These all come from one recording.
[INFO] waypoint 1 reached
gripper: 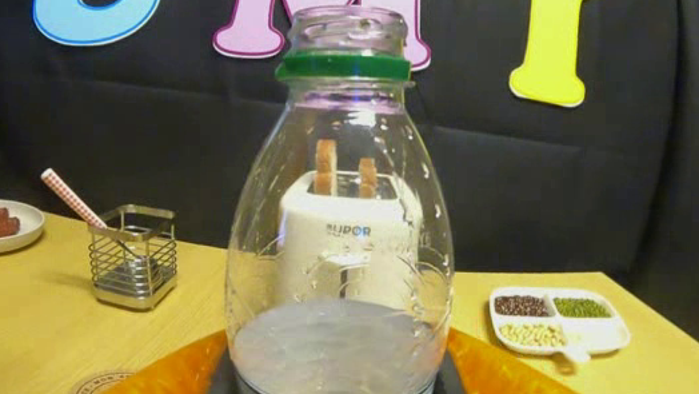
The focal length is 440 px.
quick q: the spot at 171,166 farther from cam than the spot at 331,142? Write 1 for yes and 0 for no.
1

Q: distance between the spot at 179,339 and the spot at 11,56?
0.710 meters

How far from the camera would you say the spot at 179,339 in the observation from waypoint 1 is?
0.367 meters

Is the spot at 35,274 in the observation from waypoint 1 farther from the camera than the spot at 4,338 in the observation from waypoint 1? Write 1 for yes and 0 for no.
1

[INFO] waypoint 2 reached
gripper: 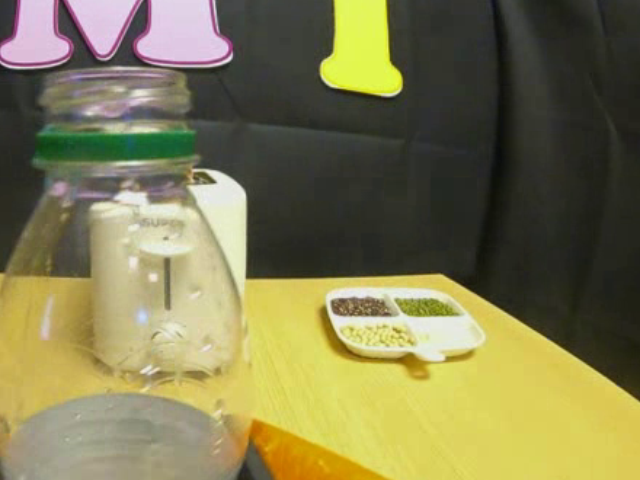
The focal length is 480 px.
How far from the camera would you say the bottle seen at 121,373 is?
0.087 meters

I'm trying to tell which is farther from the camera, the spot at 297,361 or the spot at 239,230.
The spot at 297,361

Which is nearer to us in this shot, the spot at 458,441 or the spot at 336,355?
The spot at 458,441

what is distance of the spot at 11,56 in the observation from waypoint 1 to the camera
0.614 meters

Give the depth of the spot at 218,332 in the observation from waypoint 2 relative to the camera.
0.101 meters

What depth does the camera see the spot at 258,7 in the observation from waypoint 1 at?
0.606 meters

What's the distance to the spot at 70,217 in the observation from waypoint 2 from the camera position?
0.084 meters

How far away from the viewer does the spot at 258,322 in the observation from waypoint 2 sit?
0.502 meters

